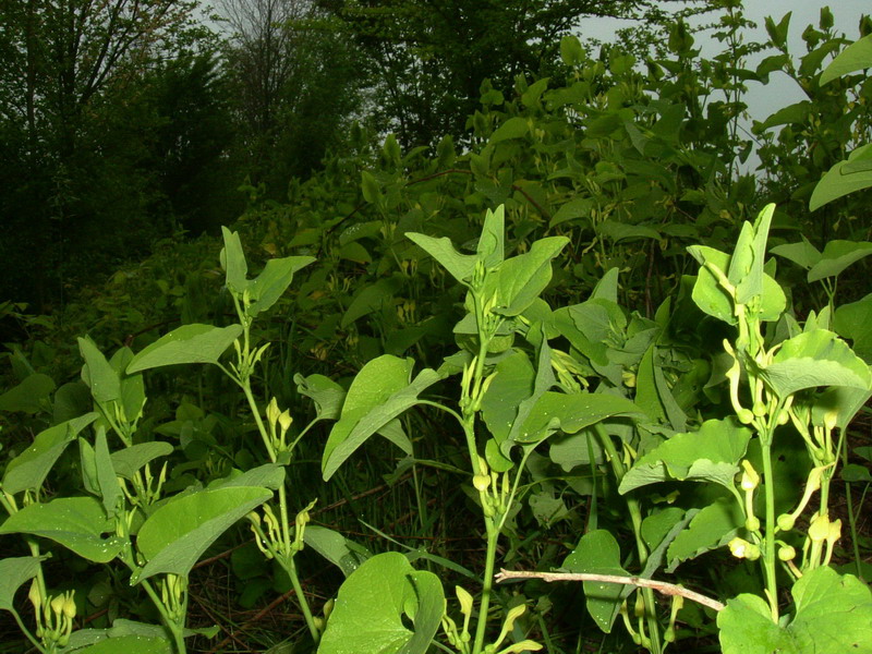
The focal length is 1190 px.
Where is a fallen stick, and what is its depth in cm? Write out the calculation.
Position in the image: (612, 580)
Opposite edges: (496, 573), (723, 604)
Size in the image = √((723 - 496)² + (604 - 573)²) = 229 px
Actual size ≈ 14.6 cm
Distance = focal length × actual size / size in the image = 1190 × 14.6 / 229 = 75.9 cm
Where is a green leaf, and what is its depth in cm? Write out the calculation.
Position in the image: (693, 457)
Opposite edges: (621, 480), (750, 438)
Size in the image = √((750 - 621)² + (480 - 438)²) = 136 px
Actual size ≈ 9.7 cm
Distance = focal length × actual size / size in the image = 1190 × 9.7 / 136 = 84.9 cm
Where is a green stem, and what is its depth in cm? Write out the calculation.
Position in the image: (768, 528)
Opposite edges: (766, 436), (775, 621)
Size in the image = √((775 - 766)² + (621 - 436)²) = 185 px
Actual size ≈ 12.2 cm
Distance = focal length × actual size / size in the image = 1190 × 12.2 / 185 = 78.5 cm
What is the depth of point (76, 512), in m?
1.081
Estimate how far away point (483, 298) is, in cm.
98.8
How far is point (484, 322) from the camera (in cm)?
98.1
